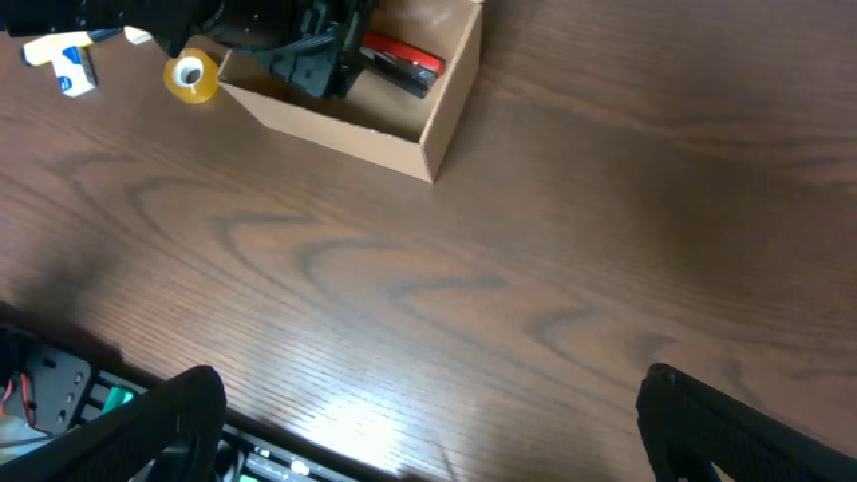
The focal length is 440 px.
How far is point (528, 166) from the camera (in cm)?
42.9
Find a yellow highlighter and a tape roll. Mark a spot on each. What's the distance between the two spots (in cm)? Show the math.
Yellow highlighter: at (40, 48), depth ~ 49.3 cm
Tape roll: at (192, 68), depth ~ 46.8 cm
Gap in the image plane ~ 19.0 cm
Depth gap = 49.3 - 46.8 = 2.5 cm
Total distance = sqrt(gap in the image plane**2 + depth gap**2) = sqrt(19.0**2 + 2.5**2) = 19.2 cm
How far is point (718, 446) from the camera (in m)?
0.066
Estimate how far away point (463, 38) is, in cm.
34.7
